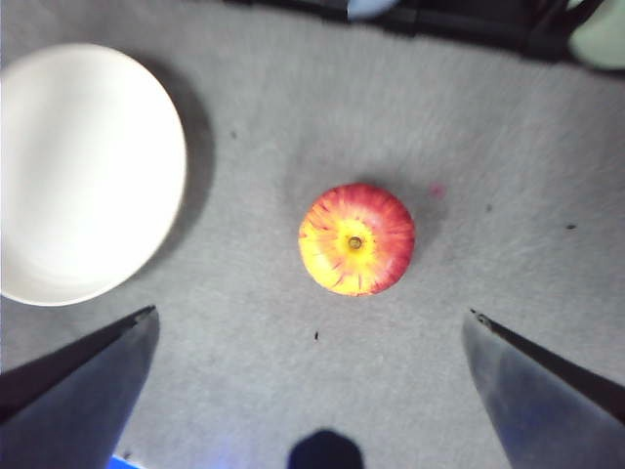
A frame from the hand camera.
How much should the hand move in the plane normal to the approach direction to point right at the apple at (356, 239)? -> right 0.022 m, then down 0.023 m
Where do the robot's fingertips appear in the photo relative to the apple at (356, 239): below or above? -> below
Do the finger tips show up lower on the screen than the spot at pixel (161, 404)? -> no
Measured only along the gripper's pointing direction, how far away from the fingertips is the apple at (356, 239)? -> 0.120 m
